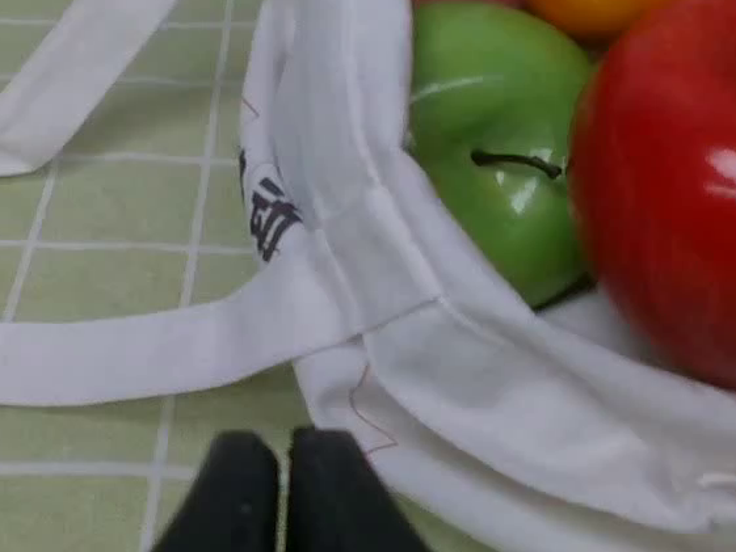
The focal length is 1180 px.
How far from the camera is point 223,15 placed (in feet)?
1.379

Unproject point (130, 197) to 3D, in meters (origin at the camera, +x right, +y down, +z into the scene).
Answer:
(-0.072, -0.024, 0.354)

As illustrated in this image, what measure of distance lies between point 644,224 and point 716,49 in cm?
3.5

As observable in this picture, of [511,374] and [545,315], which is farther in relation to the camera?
[545,315]

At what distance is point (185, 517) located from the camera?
3.76 inches

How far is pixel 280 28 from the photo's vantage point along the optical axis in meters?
0.296

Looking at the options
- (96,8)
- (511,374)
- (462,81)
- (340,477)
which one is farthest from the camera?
(96,8)

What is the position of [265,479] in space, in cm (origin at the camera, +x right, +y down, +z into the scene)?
(-0.9, 1.8, 10.3)

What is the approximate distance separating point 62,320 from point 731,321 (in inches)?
6.91

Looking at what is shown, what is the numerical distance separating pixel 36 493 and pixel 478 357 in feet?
0.383

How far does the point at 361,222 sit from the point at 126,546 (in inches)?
3.81

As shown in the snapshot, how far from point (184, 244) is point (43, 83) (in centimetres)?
6.3

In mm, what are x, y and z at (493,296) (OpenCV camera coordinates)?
(22, 4, 216)

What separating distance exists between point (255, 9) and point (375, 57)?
0.652 ft

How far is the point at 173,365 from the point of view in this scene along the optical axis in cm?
28.4

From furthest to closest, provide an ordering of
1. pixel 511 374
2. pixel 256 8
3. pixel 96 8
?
pixel 256 8, pixel 96 8, pixel 511 374

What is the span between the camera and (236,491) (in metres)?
0.100

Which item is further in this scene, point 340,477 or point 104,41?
point 104,41

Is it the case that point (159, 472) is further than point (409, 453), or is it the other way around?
point (159, 472)

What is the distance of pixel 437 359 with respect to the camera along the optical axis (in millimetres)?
223

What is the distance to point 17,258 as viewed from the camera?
12.98 inches

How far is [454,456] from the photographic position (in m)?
0.233

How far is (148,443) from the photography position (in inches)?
11.20
